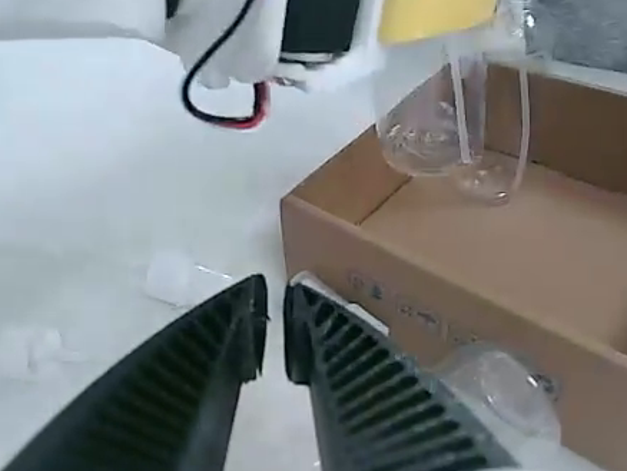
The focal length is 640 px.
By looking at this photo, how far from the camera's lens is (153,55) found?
50.4 centimetres

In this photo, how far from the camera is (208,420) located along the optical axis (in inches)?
3.96

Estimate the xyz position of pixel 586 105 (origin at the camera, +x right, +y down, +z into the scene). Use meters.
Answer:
(0.131, -0.063, 0.313)

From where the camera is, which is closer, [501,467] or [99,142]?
[501,467]

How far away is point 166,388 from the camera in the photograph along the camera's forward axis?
3.98 inches

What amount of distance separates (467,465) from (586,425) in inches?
6.12

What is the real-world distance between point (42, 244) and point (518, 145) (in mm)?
249

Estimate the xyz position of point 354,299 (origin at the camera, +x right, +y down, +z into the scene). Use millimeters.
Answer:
(16, 26, 261)

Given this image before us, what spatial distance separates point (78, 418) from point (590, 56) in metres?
0.472

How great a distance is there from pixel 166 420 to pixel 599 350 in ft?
0.492

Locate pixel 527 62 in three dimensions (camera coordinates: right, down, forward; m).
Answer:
(0.099, -0.080, 0.300)

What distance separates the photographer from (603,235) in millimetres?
322

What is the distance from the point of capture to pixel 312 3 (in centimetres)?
13.7

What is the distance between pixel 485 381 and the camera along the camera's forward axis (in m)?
0.238

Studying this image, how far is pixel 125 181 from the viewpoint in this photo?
372mm

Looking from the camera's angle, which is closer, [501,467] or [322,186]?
[501,467]

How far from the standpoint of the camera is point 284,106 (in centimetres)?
43.6

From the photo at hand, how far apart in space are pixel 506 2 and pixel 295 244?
0.131 m

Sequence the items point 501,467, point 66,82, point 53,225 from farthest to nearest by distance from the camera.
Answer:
point 66,82, point 53,225, point 501,467

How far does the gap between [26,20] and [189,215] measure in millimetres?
243

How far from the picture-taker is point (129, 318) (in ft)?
0.954

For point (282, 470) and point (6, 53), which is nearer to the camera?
point (282, 470)

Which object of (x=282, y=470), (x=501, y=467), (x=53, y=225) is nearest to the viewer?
(x=501, y=467)
